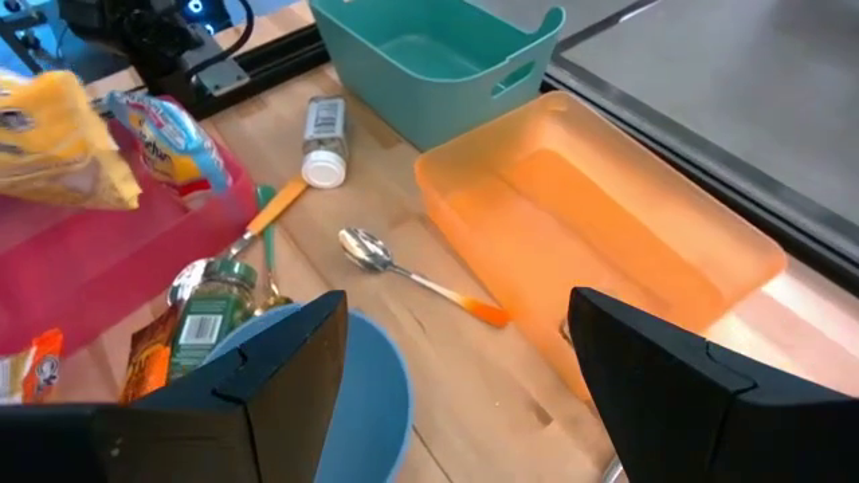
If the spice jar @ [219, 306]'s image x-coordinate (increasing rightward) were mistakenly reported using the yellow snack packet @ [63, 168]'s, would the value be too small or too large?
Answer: too small
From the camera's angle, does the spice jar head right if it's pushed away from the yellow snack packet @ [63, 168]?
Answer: yes
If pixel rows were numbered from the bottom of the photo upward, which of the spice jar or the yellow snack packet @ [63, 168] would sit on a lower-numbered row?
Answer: the spice jar
